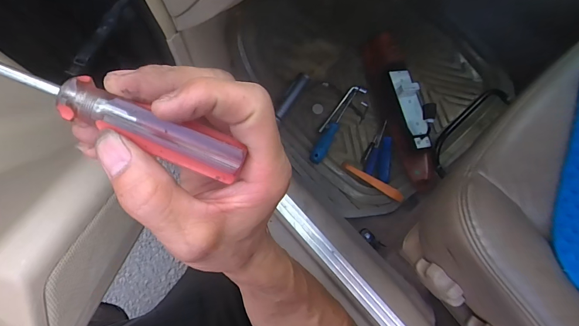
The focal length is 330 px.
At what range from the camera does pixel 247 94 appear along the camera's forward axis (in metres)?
0.146

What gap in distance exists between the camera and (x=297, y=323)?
30.2 cm

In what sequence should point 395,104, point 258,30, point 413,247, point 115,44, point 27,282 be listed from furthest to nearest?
point 258,30, point 395,104, point 413,247, point 115,44, point 27,282

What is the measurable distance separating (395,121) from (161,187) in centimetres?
58.4

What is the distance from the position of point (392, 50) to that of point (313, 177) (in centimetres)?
30.1

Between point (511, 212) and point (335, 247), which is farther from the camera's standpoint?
point (335, 247)

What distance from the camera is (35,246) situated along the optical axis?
29.3 centimetres

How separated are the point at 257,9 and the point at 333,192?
426mm

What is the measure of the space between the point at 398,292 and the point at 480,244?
19.3cm

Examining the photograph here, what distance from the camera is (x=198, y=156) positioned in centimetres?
15.1

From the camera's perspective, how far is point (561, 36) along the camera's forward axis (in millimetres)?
521

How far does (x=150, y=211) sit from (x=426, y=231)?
1.353 ft

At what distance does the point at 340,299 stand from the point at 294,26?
22.48 inches

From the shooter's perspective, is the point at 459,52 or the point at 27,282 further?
the point at 459,52

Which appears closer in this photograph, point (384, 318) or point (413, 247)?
point (384, 318)

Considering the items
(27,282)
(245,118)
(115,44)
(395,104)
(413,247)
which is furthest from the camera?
(395,104)

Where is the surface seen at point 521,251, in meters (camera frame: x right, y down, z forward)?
(0.258, 0.098, 0.365)

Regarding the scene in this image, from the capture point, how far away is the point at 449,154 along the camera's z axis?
64.5 centimetres

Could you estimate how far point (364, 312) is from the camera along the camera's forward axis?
49.5 centimetres

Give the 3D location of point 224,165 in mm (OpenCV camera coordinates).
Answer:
(-30, 1, 152)

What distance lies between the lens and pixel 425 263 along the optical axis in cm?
47.5

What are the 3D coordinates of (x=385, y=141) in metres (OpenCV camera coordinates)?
(0.195, -0.045, 0.664)

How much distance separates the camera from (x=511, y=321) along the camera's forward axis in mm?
378
